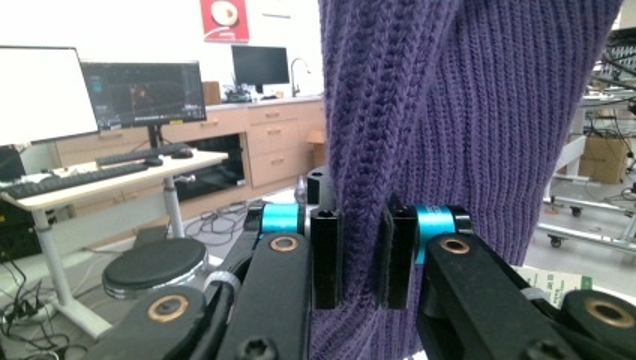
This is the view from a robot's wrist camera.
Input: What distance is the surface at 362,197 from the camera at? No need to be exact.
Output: approximately 8 cm
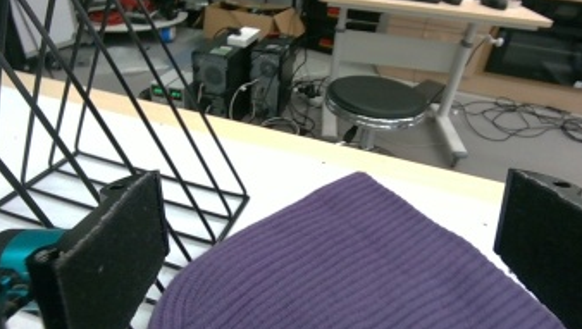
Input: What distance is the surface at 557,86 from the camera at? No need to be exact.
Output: approximately 234 cm
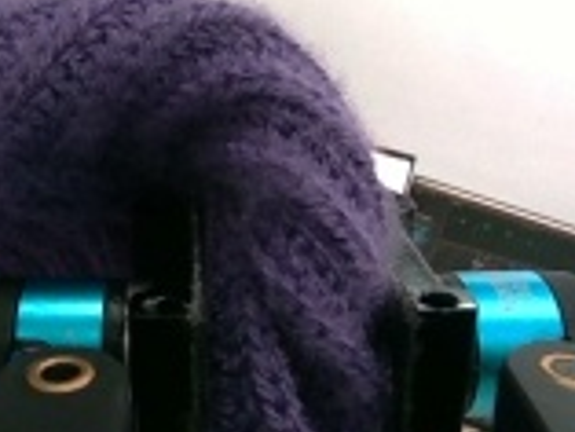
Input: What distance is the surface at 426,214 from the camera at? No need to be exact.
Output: approximately 188 cm
